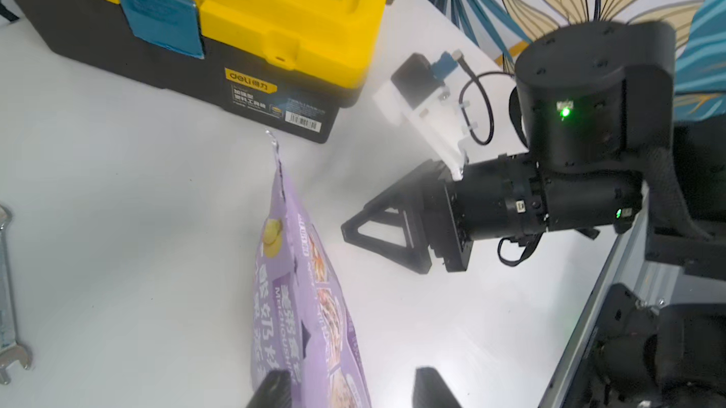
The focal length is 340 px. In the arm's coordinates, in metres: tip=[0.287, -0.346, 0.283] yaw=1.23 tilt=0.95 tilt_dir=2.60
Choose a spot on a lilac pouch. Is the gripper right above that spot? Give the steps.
Lilac pouch: at (305, 340)
Where the gripper would land: (307, 374)
Offset right in the picture ≈ -0.002 m
Offset up in the picture ≈ 0.014 m
Picture right, in the arm's axes = (cos(yaw), sin(yaw)) = (cos(1.23), sin(1.23)) = (0.334, 0.942)
Picture up, in the arm's axes = (-sin(yaw), cos(yaw)) = (-0.942, 0.334)
Move = offset right × picture right + offset up × picture up = -0.002 × (0.334, 0.942) + 0.014 × (-0.942, 0.334) = (-0.014, 0.003) m
New position = tip + move = (0.287, -0.346) + (-0.014, 0.003) = (0.273, -0.343) m
Distance to move = √((-0.014)² + 0.003²) = 0.014 m
Lined up (within 0.02 m)? 0.014 < 0.02, so yes
